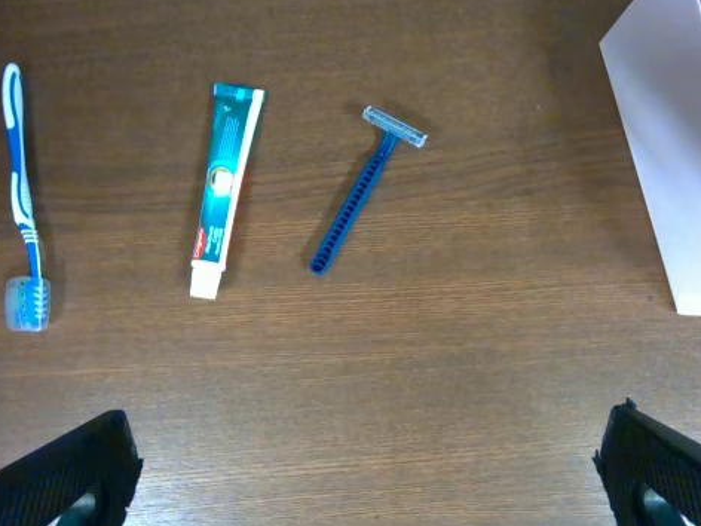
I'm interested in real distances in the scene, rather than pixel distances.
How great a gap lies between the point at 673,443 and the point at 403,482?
259 millimetres

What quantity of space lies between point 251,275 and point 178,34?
0.18m

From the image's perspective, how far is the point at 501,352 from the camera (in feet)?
1.01

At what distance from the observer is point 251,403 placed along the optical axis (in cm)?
31.9

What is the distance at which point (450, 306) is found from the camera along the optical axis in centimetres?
31.3

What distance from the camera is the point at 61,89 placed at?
1.155 feet

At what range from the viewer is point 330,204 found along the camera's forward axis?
0.33 m

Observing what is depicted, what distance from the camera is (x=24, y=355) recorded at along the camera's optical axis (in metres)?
0.34

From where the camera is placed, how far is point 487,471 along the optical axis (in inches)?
11.88

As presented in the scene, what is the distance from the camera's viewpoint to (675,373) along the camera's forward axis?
296 mm

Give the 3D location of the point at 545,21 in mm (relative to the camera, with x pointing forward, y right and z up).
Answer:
(325, 135, 166)

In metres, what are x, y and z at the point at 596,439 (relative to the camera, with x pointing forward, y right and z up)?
(0.297, 0.156, -0.112)

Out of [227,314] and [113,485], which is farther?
[227,314]

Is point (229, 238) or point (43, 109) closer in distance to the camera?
point (229, 238)

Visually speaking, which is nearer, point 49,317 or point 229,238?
point 229,238

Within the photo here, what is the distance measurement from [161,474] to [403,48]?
330mm

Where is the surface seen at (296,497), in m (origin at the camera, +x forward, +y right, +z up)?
(0.311, -0.035, -0.151)

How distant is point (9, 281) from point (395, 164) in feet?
0.88

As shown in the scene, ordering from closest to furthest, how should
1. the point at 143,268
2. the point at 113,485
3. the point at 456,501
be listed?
the point at 113,485, the point at 456,501, the point at 143,268

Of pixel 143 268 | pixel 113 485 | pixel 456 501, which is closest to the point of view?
pixel 113 485

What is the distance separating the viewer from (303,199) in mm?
328

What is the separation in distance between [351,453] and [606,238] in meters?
0.22

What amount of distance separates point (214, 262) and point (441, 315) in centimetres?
15.0
